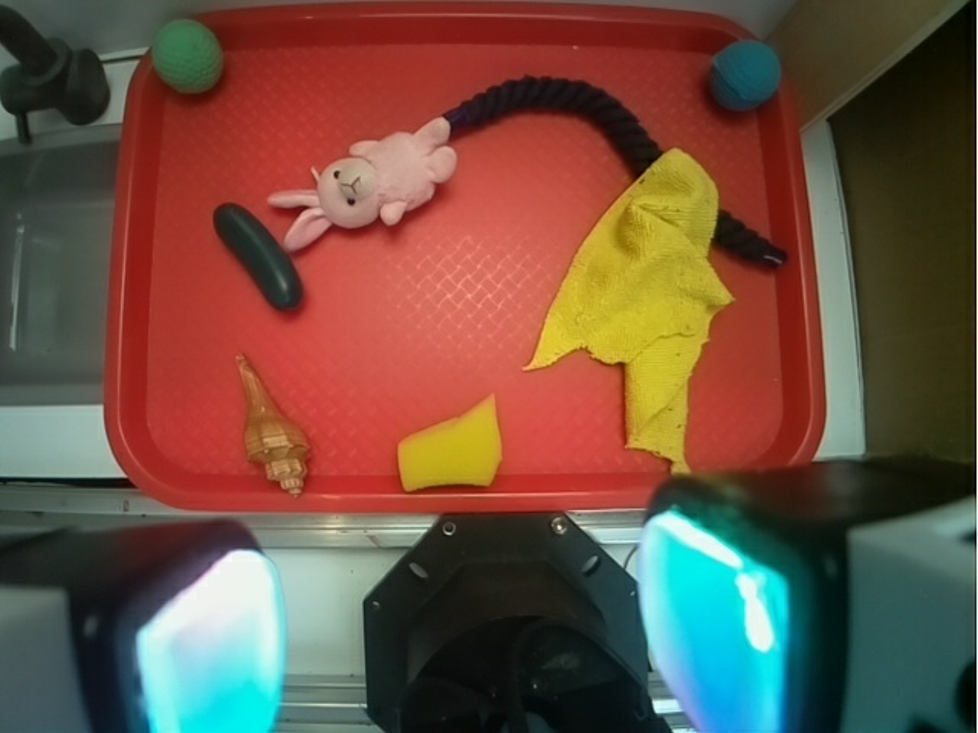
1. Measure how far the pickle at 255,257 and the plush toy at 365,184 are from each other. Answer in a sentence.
Between the pickle at 255,257 and the plush toy at 365,184, the distance is 71 millimetres.
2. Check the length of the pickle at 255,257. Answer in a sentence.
The longest side of the pickle at 255,257 is approximately 70 millimetres.
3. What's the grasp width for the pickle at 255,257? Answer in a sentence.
The pickle at 255,257 is roughly 23 millimetres across.
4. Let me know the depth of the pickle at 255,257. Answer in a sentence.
The distance from the camera to the pickle at 255,257 is 266 millimetres.
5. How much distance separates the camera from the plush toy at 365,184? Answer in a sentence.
The estimated depth of the plush toy at 365,184 from the camera is 253 millimetres.
